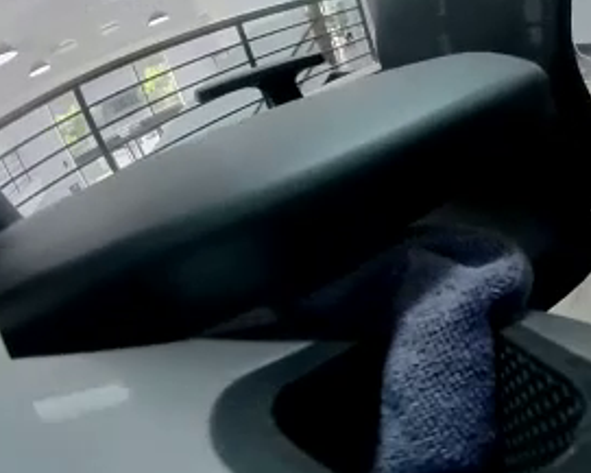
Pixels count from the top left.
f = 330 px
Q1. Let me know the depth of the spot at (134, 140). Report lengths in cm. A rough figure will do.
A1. 279 centimetres.

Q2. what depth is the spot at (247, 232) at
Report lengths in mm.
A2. 95 millimetres.

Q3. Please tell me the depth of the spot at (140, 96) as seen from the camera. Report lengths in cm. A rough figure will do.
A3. 271 centimetres.

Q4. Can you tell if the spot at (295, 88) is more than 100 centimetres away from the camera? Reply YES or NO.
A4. NO.

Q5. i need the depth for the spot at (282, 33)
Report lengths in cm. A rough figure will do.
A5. 294 centimetres.

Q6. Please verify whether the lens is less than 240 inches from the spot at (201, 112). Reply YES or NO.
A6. YES.

